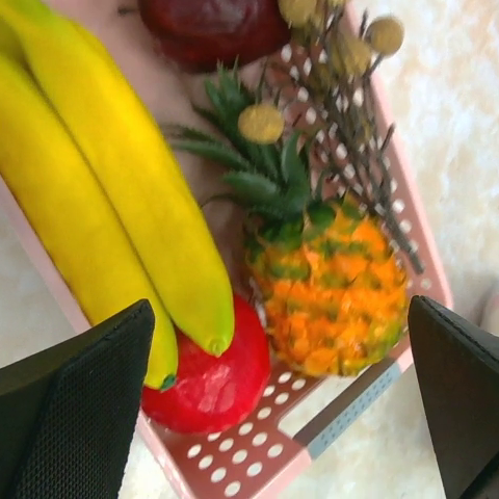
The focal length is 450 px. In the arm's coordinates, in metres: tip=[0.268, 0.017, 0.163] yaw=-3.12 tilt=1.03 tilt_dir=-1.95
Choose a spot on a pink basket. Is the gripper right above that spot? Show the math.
Pink basket: pixel (241, 463)
Where the gripper would land: (206, 297)
Error right in the image ≈ 0.028 m
Error up in the image ≈ -0.087 m
Image right, in the arm's axes = (cos(yaw), sin(yaw)) = (cos(-3.12), sin(-3.12)) = (-1.000, -0.022)
Image up, in the arm's axes = (-sin(yaw), cos(yaw)) = (0.022, -1.000)
Move = error right * image right + error up * image up = 0.028 * (-1.000, -0.022) + (-0.087) * (0.022, -1.000) = (-0.030, 0.086) m
Goal = tip + move = (0.268, 0.017) + (-0.030, 0.086) = (0.238, 0.103) m
Distance to move = sqrt((-0.030)^2 + 0.086^2) = 0.091 m
Lined up (within 0.02 m)? 0.091 >= 0.02, so no
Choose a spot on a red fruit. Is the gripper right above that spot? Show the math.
Red fruit: pixel (213, 395)
Where the gripper would land: (206, 297)
Error right in the image ≈ 0.012 m
Error up in the image ≈ -0.050 m
Image right, in the arm's axes = (cos(yaw), sin(yaw)) = (cos(-3.12), sin(-3.12)) = (-1.000, -0.022)
Image up, in the arm's axes = (-sin(yaw), cos(yaw)) = (0.022, -1.000)
Move = error right * image right + error up * image up = 0.012 * (-1.000, -0.022) + (-0.050) * (0.022, -1.000) = (-0.013, 0.050) m
Goal = tip + move = (0.268, 0.017) + (-0.013, 0.050) = (0.255, 0.067) m
Distance to move = sqrt((-0.013)^2 + 0.050^2) = 0.052 m
Lined up (within 0.02 m)? 0.052 >= 0.02, so no
